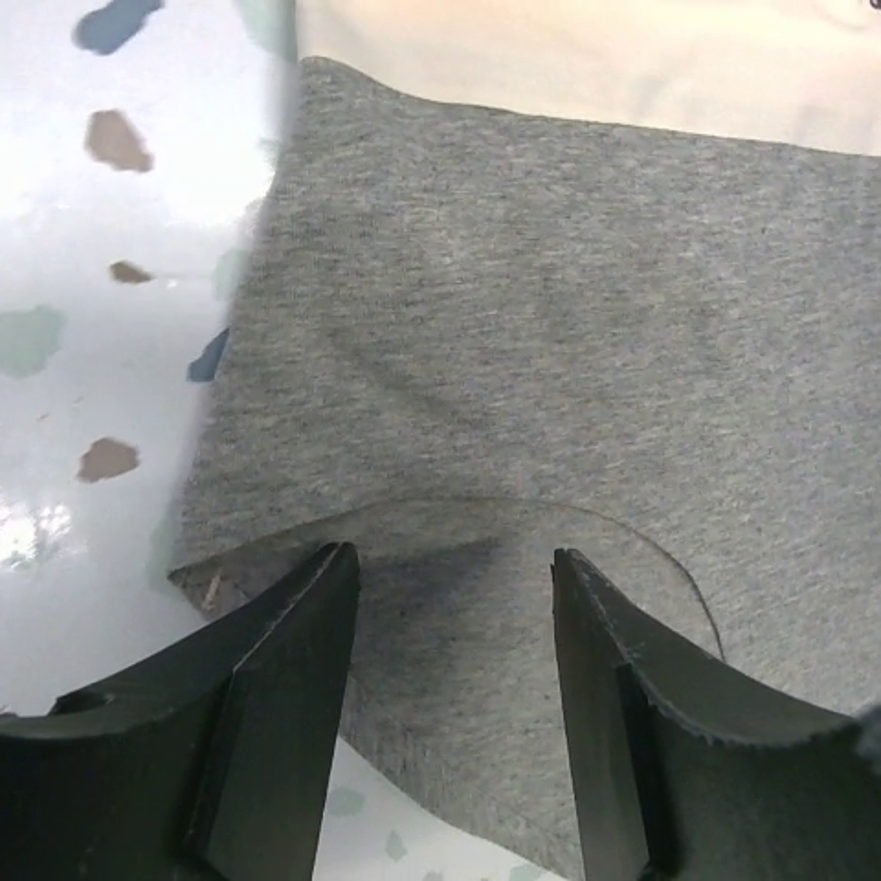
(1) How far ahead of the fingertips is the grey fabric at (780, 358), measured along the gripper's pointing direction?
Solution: 6.2 centimetres.
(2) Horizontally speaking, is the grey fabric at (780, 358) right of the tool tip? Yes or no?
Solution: Yes.
